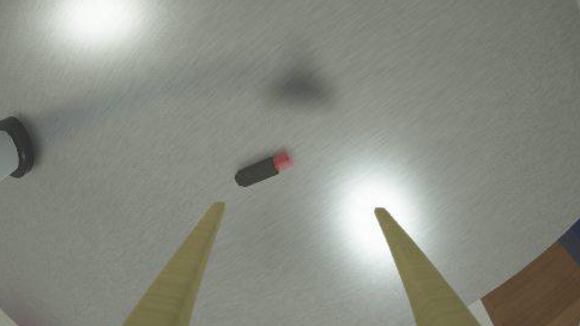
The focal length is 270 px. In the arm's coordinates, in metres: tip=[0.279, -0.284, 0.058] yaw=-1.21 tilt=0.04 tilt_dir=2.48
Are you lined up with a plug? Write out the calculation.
Plug: at (263, 170)
Going straight down, the gripper lands at: (299, 136)
Offset right in the picture ≈ -0.032 m
Offset up in the picture ≈ -0.030 m
Picture right, in the arm's axes = (cos(yaw), sin(yaw)) = (cos(-1.21), sin(-1.21)) = (0.353, -0.936)
Picture up, in the arm's axes = (-sin(yaw), cos(yaw)) = (0.936, 0.353)
Move = offset right × picture right + offset up × picture up = -0.032 × (0.353, -0.936) + (-0.030) × (0.936, 0.353) = (-0.039, 0.019) m
New position = tip + move = (0.279, -0.284) + (-0.039, 0.019) = (0.240, -0.265) m
Length of the move = √((-0.039)² + 0.019²) = 0.043 m
Lined up (within 0.02 m)? 0.043 ≥ 0.02, so no
